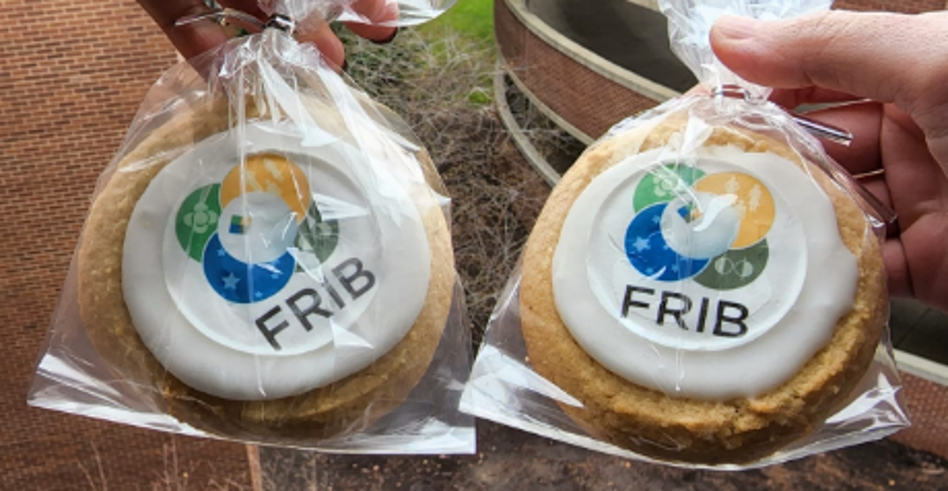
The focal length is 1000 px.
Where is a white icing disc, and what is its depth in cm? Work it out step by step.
Pixel: (275, 265)
Opposite edges: (122, 285), (427, 244)
Apparent span = √((427 − 122)² + (285 − 244)²) = 308 px
Actual span ≈ 6.8 cm
Distance from the camera = focal length × actual span / apparent span = 1000 × 6.8 / 308 = 22.1 cm
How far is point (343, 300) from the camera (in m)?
0.219
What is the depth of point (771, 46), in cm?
22.9
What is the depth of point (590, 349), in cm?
22.1
